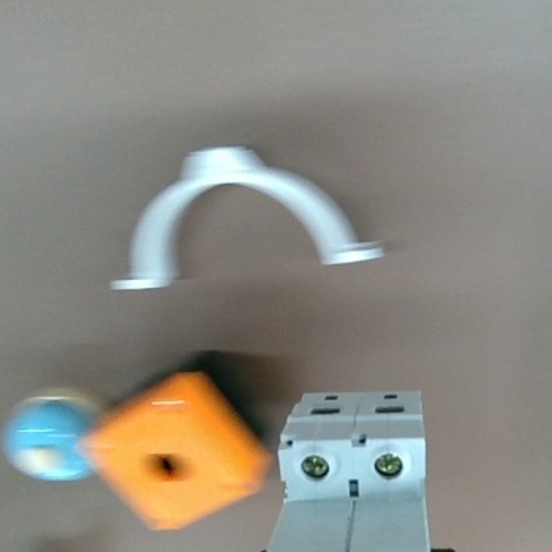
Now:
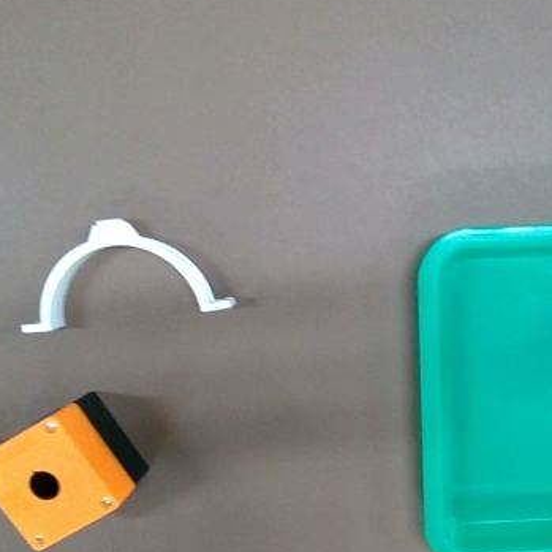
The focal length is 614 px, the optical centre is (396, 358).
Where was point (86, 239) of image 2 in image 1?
[189, 174]
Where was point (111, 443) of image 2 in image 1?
[233, 412]
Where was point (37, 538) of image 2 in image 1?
[165, 518]
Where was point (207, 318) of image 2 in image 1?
[338, 269]
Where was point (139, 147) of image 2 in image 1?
[248, 46]
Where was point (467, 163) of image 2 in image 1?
out of view
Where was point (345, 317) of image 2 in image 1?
[509, 263]
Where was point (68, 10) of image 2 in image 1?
out of view
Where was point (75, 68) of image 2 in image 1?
out of view
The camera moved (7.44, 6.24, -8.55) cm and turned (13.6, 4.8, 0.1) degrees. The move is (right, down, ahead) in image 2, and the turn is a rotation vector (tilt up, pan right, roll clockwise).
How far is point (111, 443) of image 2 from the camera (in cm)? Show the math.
In image 1: (233, 412)
Lens distortion: small
With the camera's turn undone = (233, 412) rotated by (-13.6, -4.8, -0.1) degrees = (166, 569)
Parallax in y = 569 − 443 = 126 px
Pixels from centre = 569 − 358 = 211 px
Depth = (focal length × move down − pixels from centre × move ahead) ÷ parallax = (614 × 6.24 − 211 × (-8.55)) ÷ 126 = (3831.36 − (-1804.05)) ÷ 126 = 5635.41 ÷ 126 = 44.7 cm
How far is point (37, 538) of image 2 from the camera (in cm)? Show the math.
In image 1: (165, 518)
Lens distortion: small
With the camera's turn undone = (165, 518) rotated by (-13.6, -4.8, -0.1) degrees = (77, 698)
Parallax in y = 698 − 538 = 160 px
Pixels from centre = 698 − 358 = 340 px
Depth = (focal length × move down − pixels from centre × move ahead) ÷ parallax = (614 × 6.24 − 340 × (-8.55)) ÷ 160 = (3831.36 − (-2907)) ÷ 160 = 6738.36 ÷ 160 = 42.1 cm
